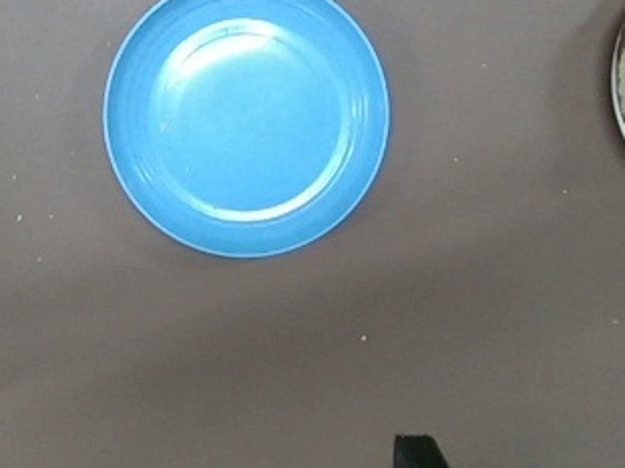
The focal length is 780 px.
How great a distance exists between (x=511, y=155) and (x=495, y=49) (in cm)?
7.9

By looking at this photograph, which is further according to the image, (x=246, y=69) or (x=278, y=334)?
(x=278, y=334)

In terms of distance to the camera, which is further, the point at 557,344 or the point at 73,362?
the point at 557,344

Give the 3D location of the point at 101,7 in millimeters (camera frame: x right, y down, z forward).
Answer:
(-149, -161, 527)

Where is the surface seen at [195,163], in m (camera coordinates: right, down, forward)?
(-0.083, -0.050, 0.549)

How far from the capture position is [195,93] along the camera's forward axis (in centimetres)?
53.9

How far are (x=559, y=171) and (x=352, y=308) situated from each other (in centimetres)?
18.3

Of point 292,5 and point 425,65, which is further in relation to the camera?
point 425,65

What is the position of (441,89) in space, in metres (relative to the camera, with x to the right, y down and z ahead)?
(0.092, -0.106, 0.574)

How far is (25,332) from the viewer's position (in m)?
0.563

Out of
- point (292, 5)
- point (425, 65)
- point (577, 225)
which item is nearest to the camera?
point (292, 5)

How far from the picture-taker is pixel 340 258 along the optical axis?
0.587 meters

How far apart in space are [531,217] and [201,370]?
0.885 feet

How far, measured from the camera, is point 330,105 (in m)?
0.555

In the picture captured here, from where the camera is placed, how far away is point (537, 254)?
60.8 centimetres

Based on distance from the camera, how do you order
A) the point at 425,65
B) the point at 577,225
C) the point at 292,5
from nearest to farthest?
the point at 292,5
the point at 425,65
the point at 577,225

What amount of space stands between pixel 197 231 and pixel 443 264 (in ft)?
0.605

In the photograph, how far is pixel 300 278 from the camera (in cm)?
58.5

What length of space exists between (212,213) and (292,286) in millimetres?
82

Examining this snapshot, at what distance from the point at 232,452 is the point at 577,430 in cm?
26.5

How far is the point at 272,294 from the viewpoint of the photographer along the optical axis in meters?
0.585

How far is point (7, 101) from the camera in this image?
53.0 cm

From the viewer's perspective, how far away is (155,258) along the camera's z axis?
567mm
